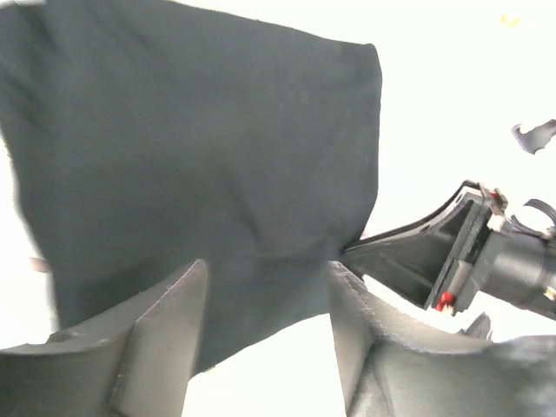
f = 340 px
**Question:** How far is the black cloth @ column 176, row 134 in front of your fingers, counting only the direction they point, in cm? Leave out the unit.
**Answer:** 9

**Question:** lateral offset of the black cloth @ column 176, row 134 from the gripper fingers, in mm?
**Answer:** 55 left

